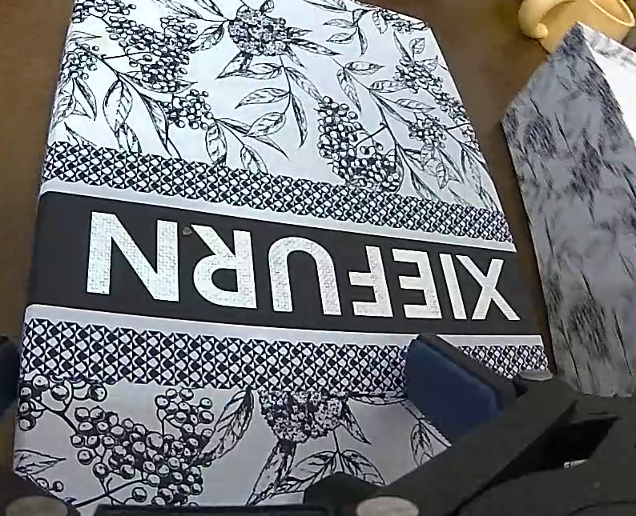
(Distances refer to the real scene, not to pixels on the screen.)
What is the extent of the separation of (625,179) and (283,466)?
0.255m

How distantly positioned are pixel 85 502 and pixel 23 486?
51 millimetres

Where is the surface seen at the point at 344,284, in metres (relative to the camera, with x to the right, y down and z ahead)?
(0.007, 0.007, 0.158)

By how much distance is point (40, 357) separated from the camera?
115mm

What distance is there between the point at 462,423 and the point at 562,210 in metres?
0.261

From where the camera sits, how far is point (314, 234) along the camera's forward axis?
162 millimetres

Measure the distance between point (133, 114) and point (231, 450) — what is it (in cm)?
9.2

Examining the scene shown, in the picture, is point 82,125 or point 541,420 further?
point 82,125

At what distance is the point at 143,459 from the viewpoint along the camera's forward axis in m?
0.118

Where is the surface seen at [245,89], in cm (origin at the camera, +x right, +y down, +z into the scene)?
(-2.2, -5.2, 17.7)

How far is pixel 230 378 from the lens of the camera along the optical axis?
0.133 metres

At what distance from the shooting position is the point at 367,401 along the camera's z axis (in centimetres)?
14.6

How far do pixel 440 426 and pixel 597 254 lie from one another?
0.731 ft

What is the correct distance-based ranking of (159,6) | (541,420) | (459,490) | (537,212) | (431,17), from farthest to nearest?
(431,17)
(537,212)
(159,6)
(541,420)
(459,490)

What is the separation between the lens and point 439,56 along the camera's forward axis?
0.238 metres

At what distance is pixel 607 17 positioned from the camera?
0.473 metres

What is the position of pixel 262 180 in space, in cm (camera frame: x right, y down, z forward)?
(-1.5, -2.1, 16.3)

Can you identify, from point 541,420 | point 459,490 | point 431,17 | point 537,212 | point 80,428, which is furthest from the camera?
point 431,17

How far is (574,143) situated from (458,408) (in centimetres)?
27.4

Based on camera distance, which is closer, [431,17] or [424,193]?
[424,193]

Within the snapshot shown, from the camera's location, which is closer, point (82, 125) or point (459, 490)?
point (459, 490)

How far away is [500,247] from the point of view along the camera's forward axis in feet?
0.637

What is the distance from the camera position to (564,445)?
94 mm
